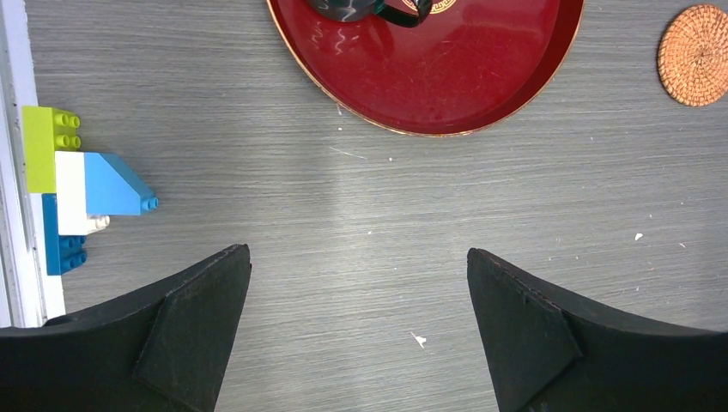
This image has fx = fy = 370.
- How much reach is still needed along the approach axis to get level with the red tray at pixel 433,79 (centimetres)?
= 23.7
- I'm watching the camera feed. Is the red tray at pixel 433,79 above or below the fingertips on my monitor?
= above
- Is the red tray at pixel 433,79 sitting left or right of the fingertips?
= right
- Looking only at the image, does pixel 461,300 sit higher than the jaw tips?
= no
